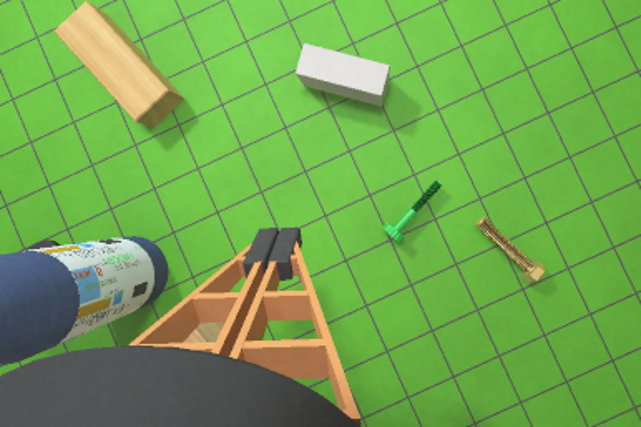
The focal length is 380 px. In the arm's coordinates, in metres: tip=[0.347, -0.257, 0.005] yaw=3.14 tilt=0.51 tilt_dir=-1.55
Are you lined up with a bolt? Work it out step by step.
Bolt: at (411, 213)
Where the gripper would land: (322, 222)
Gap right in the picture ~ 0.057 m
Gap up in the picture ~ 0.004 m
Picture right, in the arm's axes = (cos(yaw), sin(yaw)) = (cos(3.14), sin(3.14)) = (-1.000, 0.002)
Picture up, in the arm's axes = (-sin(yaw), cos(yaw)) = (-0.002, -1.000)
Move = gap right * picture right + gap up * picture up = 0.057 * (-1.000, 0.002) + 0.004 * (-0.002, -1.000) = (-0.057, -0.004) m
New position = tip + move = (0.347, -0.257) + (-0.057, -0.004) = (0.290, -0.261) m
Length of the move = sqrt((-0.057)**2 + (-0.004)**2) = 0.057 m
Lined up (within 0.02 m)? 0.057 >= 0.02, so no
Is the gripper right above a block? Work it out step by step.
Block: at (342, 73)
Where the gripper would land: (322, 222)
Gap right in the picture ~ 0.019 m
Gap up in the picture ~ 0.088 m
Picture right, in the arm's axes = (cos(yaw), sin(yaw)) = (cos(3.14), sin(3.14)) = (-1.000, 0.002)
Picture up, in the arm's axes = (-sin(yaw), cos(yaw)) = (-0.002, -1.000)
Move = gap right * picture right + gap up * picture up = 0.019 * (-1.000, 0.002) + 0.088 * (-0.002, -1.000) = (-0.019, -0.088) m
New position = tip + move = (0.347, -0.257) + (-0.019, -0.088) = (0.328, -0.345) m
Length of the move = sqrt((-0.019)**2 + (-0.088)**2) = 0.090 m
Lined up (within 0.02 m)? 0.090 >= 0.02, so no
